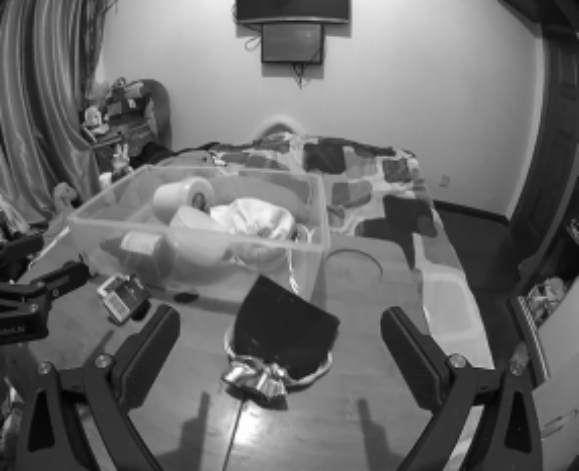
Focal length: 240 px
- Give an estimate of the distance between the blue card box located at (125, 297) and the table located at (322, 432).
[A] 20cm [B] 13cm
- A
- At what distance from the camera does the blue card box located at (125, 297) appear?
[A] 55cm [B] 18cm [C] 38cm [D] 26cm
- B
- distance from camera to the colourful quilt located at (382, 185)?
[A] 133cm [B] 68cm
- B
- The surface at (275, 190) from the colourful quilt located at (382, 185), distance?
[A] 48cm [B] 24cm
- A
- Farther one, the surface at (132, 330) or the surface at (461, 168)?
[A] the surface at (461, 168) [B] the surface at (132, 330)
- A
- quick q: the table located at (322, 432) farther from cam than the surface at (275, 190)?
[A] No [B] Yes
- A
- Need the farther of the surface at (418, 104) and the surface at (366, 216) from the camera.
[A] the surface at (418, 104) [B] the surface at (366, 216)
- A
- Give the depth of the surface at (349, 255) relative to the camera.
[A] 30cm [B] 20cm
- A
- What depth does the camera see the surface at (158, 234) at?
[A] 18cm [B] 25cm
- A
